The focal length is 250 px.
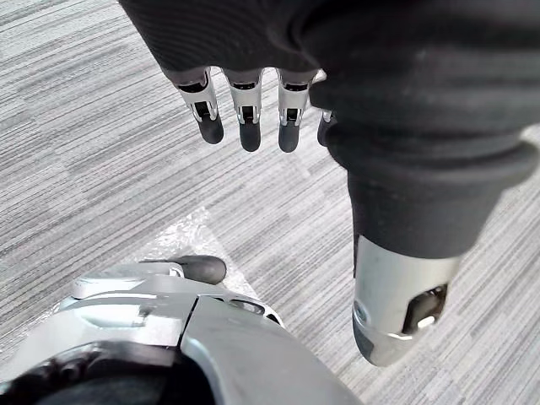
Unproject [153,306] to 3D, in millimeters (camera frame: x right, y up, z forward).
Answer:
(-68, -54, 142)

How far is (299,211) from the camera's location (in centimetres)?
58.9

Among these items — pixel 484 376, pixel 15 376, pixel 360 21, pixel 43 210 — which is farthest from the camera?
pixel 484 376

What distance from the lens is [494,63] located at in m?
0.042

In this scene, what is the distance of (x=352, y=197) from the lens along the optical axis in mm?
71

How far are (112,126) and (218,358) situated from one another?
1.829 feet

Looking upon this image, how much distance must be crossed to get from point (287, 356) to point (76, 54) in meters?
0.686

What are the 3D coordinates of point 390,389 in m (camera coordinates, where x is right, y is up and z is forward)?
(0.265, -0.421, 0.599)

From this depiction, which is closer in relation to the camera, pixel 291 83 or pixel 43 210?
pixel 291 83

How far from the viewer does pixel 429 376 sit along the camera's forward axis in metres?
0.628

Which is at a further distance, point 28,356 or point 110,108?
point 110,108

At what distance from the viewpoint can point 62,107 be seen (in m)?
0.499

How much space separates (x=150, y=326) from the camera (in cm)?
12.8

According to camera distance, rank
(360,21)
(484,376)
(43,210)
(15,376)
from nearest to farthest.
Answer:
(360,21)
(15,376)
(43,210)
(484,376)

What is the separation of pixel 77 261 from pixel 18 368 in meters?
0.446

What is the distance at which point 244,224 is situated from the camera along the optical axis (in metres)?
0.555

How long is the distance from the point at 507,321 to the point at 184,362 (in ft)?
3.106

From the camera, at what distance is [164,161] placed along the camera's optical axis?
0.528m

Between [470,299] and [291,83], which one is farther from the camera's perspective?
[470,299]

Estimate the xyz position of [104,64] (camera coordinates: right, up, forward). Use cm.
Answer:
(-35.5, 29.9, 52.3)

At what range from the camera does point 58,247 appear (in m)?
0.473

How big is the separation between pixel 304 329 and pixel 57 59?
2.484 feet

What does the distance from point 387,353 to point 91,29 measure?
741 millimetres
